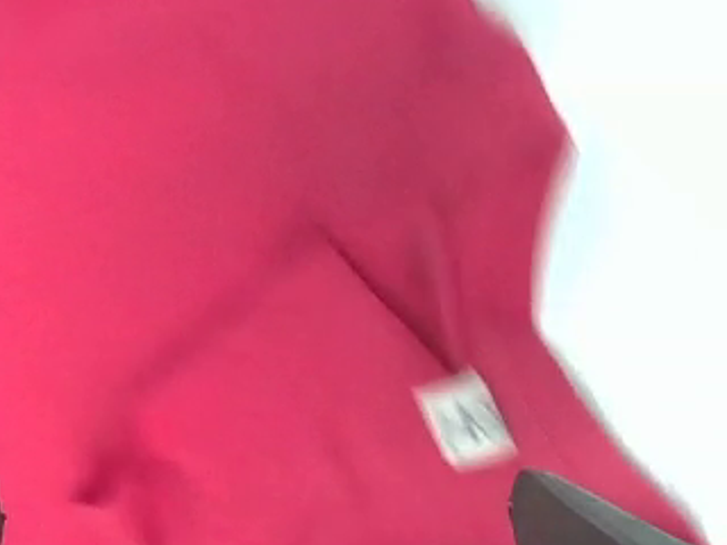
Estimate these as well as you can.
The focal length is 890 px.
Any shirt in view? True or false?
true
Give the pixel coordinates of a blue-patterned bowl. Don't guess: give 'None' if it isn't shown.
None
